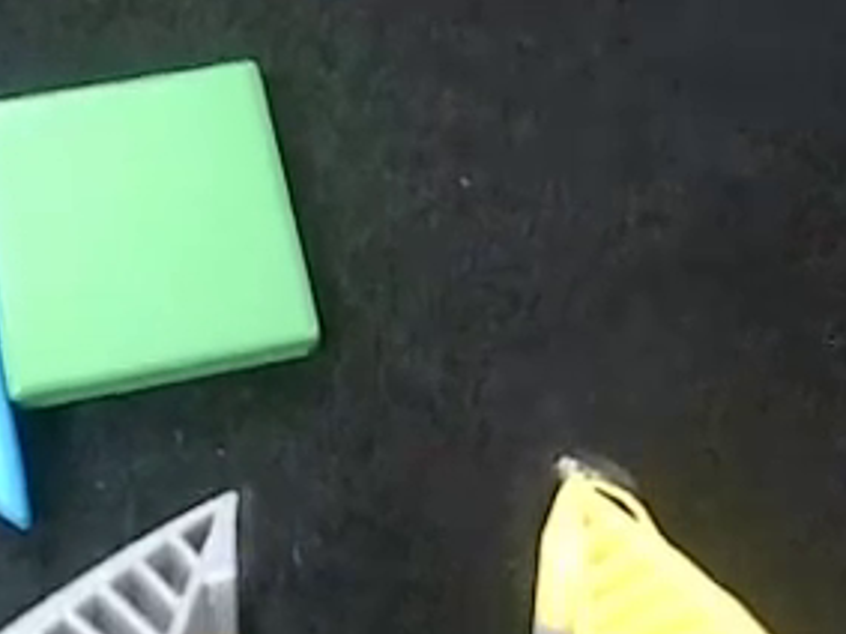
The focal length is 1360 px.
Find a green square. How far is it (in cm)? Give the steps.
Location: (147, 267)
Edge pixels: (116, 85), (167, 380)
Apparent span = √((167 - 116)² + (380 - 85)²) = 299 px
Actual span ≈ 3.5 cm
Distance = focal length · actual span / apparent span = 1360 · 3.5 / 299 = 15.9 cm
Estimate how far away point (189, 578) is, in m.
0.118
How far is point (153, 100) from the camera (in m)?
0.157
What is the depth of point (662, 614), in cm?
11.4
